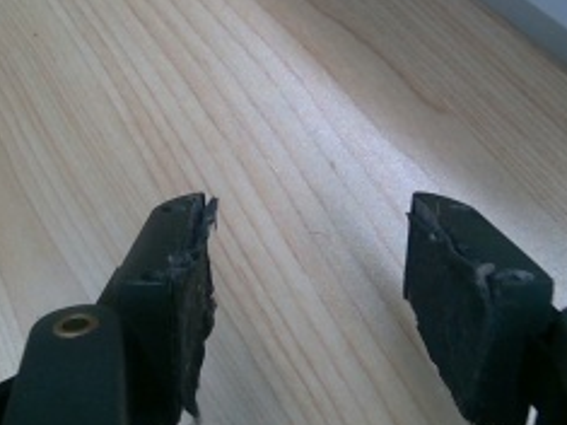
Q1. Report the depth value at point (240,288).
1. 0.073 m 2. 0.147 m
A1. 2.

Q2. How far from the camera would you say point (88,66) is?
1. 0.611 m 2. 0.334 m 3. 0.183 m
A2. 3.

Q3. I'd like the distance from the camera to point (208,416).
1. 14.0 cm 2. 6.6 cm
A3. 1.

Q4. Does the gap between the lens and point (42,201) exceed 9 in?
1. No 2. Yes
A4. 1.

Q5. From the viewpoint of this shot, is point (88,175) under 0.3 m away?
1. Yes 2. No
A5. 1.

